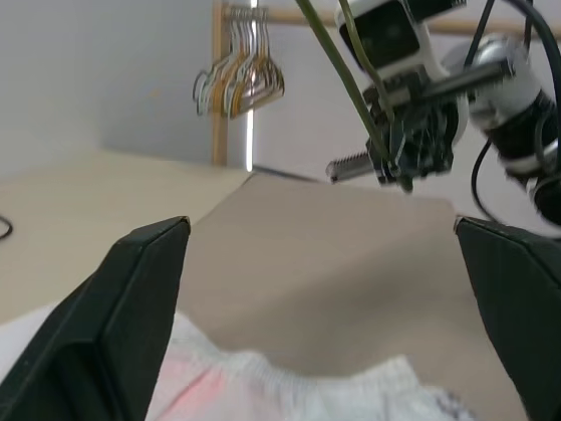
Could you estimate how far pixel column 363, row 419 is from the camera? Round it. Say it as you would aloud.
Twenty-seven centimetres

Compare the depth of pixel column 221, row 202 and pixel column 539, row 346. Which is farther?
Pixel column 221, row 202

Work out how far the waistband @ column 295, row 384 is from the camera's viewpoint. Round it. Say it as you would aloud.
Thirty centimetres

